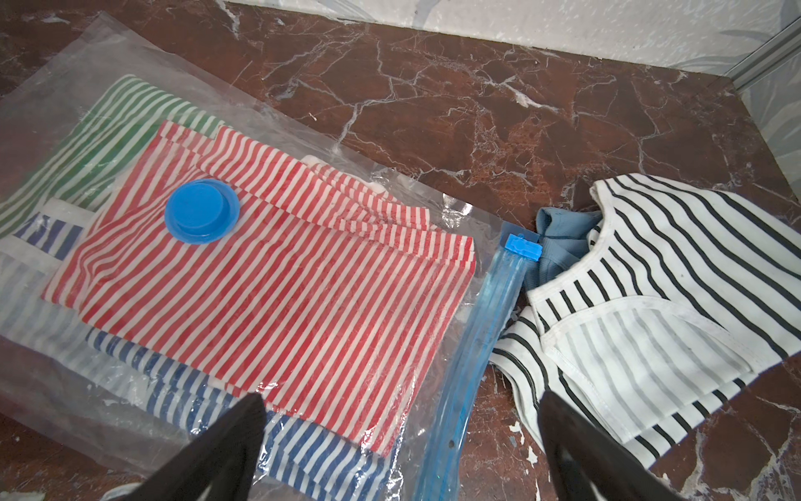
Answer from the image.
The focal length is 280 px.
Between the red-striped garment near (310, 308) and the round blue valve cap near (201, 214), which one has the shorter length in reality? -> the round blue valve cap
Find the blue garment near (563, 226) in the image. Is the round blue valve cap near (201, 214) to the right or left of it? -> left
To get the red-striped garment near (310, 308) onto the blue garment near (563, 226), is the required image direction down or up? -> up
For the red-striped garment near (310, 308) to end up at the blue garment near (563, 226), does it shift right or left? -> right
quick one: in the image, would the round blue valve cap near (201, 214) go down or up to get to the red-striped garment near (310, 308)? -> down
